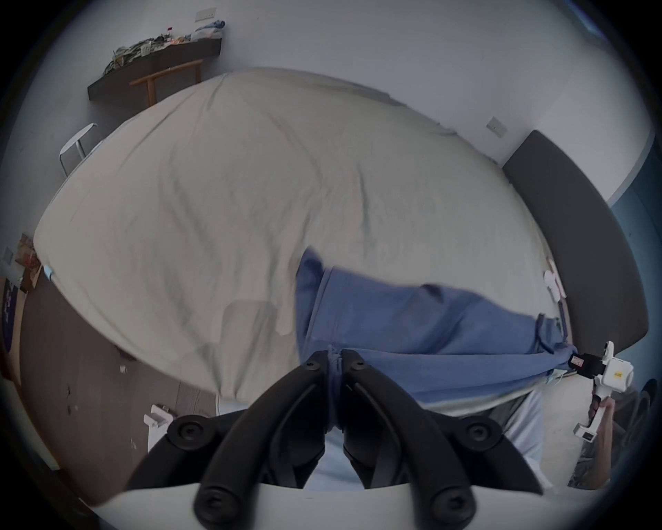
For the spot at (362, 244) versus the spot at (186, 295), closer to the camera is the spot at (186, 295).
For the spot at (345, 266) versus the spot at (264, 118), closer to the camera is the spot at (345, 266).
For the spot at (264, 361) versus the spot at (284, 283), closer to the camera is the spot at (264, 361).
Relative to the camera, the spot at (360, 154) sits at a depth of 350 mm.
Going straight from the spot at (264, 361) to the spot at (345, 266) covers 132 mm.
